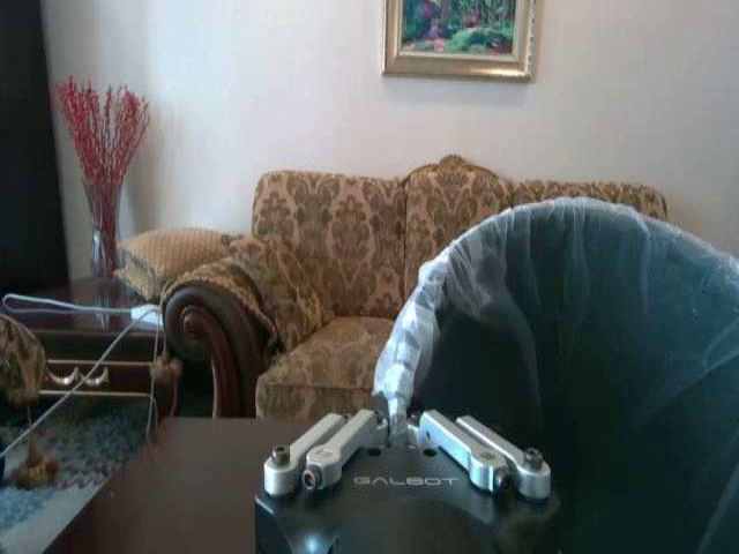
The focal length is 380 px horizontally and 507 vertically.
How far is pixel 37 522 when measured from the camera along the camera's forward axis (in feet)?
4.13

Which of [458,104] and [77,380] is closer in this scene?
[77,380]

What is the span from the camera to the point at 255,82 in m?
2.07

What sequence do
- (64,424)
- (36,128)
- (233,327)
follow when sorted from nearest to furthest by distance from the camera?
(233,327), (64,424), (36,128)

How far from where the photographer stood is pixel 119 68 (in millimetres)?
2052

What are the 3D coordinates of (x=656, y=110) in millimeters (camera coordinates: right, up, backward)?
(1579, 720, -2119)

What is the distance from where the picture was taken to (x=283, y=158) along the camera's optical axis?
6.918 feet

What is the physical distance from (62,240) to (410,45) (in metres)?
2.15

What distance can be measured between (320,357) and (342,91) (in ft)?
4.09

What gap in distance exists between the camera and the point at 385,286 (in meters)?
1.83

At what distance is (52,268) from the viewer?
2.08 metres

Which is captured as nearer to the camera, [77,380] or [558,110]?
[77,380]

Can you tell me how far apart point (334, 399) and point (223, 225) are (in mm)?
1281

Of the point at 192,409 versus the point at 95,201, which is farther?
the point at 95,201

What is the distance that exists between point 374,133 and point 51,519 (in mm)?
1854

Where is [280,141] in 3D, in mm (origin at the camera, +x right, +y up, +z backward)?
(-544, 583, -2103)

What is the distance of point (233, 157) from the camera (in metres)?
2.11

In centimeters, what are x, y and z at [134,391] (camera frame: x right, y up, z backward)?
(-89.7, -31.1, -137.6)

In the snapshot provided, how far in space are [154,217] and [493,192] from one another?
1879mm

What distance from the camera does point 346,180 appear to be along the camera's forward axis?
1.86 metres

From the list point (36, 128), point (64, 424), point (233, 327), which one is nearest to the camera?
point (233, 327)

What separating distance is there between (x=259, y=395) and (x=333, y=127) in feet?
4.15

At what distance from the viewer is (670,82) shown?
2104 millimetres
